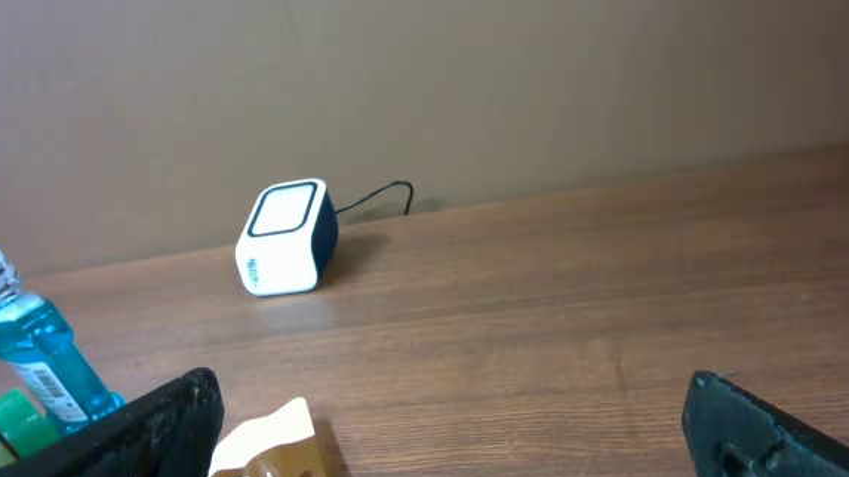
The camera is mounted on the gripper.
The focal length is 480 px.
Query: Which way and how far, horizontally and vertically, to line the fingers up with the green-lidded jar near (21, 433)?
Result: 296mm to the left and 199mm down.
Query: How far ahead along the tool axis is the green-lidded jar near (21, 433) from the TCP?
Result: 161mm in the pointing direction.
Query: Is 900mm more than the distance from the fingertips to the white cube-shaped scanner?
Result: Yes
